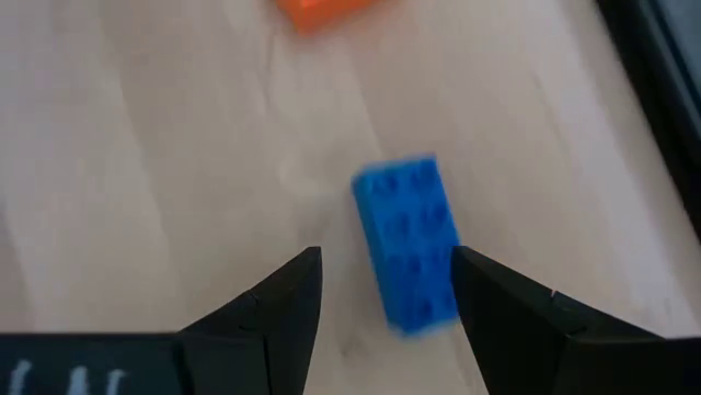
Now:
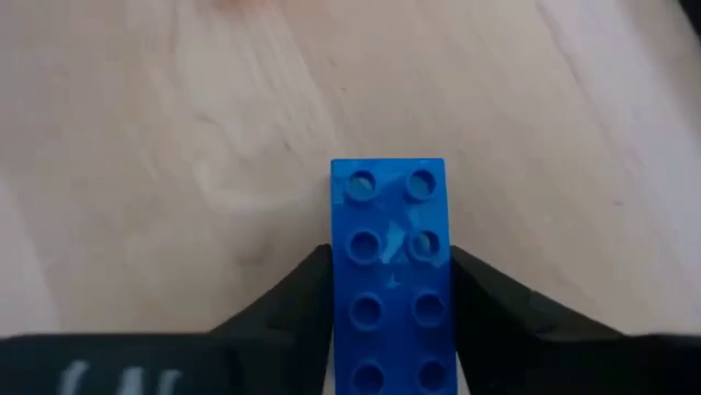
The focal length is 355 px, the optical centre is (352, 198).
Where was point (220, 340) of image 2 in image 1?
on the gripper
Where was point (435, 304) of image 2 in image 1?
moved
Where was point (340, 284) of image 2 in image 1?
moved
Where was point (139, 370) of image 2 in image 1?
on the gripper
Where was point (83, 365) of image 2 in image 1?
on the gripper
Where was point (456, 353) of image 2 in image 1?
on the gripper
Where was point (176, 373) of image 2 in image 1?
on the gripper
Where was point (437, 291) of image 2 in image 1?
moved
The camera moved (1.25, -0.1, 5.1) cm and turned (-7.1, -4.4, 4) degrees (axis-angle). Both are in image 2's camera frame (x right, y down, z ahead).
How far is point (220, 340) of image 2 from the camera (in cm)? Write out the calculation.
Same point in image 1: it moves with the camera, so can't triangulate
Depth ≈ 3.5 cm
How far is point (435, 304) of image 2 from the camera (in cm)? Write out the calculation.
Same point in image 1: it moved, so can't triangulate
Depth ≈ 9.1 cm
